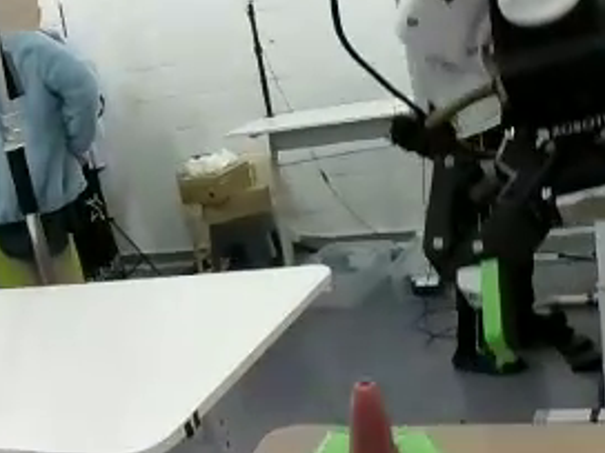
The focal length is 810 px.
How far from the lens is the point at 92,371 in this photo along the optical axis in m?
1.05

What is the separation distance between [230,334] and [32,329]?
15.22 inches

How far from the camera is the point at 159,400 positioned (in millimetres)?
925

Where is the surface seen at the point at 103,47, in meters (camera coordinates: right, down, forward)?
(-1.180, -1.053, 4.600)

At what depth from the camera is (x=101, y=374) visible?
103.1cm

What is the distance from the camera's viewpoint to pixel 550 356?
278.7cm

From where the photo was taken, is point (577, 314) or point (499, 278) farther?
point (577, 314)

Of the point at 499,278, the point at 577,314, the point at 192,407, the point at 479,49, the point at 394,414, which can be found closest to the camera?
the point at 499,278

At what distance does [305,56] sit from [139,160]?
4.016 feet

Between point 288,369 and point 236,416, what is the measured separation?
0.40m

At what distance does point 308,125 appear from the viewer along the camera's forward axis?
347.9 centimetres

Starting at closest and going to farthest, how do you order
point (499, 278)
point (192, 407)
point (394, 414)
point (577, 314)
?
point (499, 278) → point (192, 407) → point (394, 414) → point (577, 314)

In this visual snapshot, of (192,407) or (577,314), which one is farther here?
(577,314)

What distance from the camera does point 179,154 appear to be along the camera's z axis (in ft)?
15.22

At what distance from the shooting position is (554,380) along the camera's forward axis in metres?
2.62

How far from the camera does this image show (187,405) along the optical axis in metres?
0.89

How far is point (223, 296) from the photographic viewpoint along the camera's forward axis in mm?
1249

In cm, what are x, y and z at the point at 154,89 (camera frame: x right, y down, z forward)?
(-85.8, -78.8, 457.5)

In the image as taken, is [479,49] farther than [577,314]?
No

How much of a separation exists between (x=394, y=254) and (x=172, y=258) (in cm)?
147.8

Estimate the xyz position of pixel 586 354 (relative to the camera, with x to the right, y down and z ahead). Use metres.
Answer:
(1.012, 0.456, 2.744)

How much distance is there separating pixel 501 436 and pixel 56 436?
496 mm

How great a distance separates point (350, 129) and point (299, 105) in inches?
39.89
